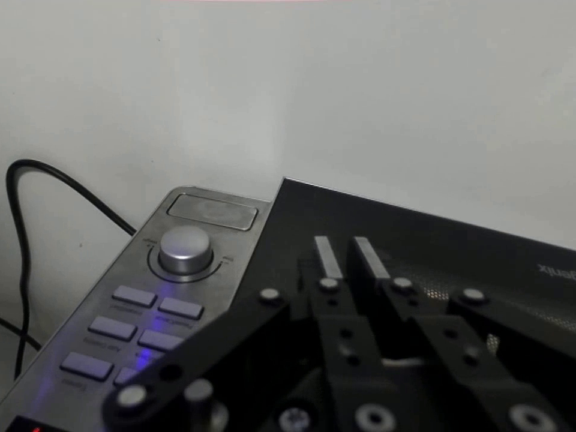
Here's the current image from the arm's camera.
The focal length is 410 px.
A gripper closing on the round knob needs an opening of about 3.1 cm.
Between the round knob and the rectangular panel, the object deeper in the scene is the rectangular panel.
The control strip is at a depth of 25.1 cm.
